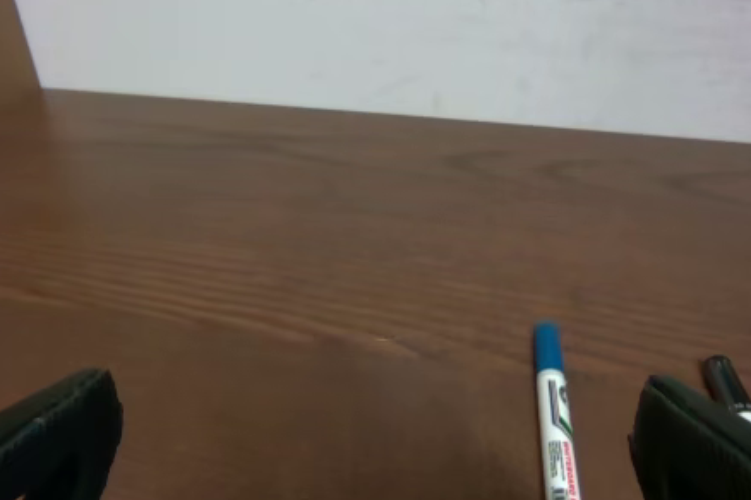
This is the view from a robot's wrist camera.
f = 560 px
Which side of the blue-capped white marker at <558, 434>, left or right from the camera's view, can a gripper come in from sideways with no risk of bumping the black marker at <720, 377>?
left
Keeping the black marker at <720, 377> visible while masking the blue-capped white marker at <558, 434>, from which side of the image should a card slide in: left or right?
left
